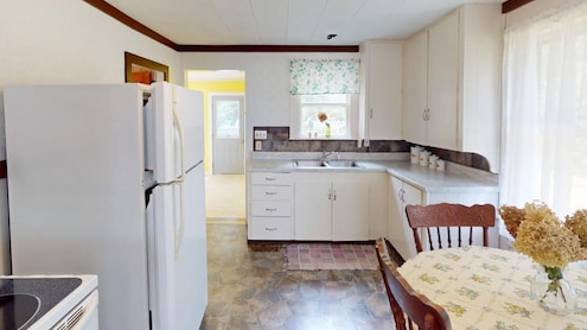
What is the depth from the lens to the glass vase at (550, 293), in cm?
108.4
